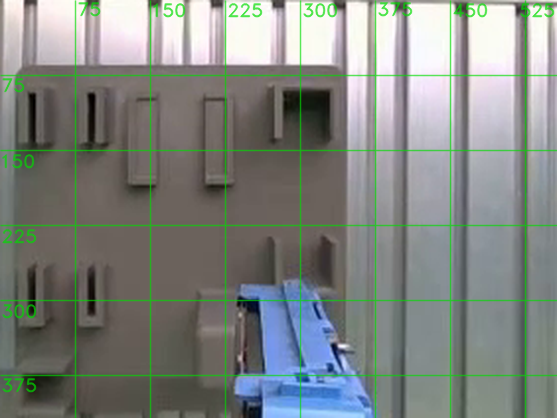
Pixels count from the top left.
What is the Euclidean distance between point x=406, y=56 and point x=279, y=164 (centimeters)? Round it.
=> 11
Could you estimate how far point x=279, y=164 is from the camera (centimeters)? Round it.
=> 49
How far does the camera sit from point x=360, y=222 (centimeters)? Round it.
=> 51
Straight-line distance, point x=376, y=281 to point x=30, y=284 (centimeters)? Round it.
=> 22
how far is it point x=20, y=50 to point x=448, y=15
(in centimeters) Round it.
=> 28
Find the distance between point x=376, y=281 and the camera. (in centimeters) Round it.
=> 51
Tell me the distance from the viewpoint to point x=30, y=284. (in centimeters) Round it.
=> 48
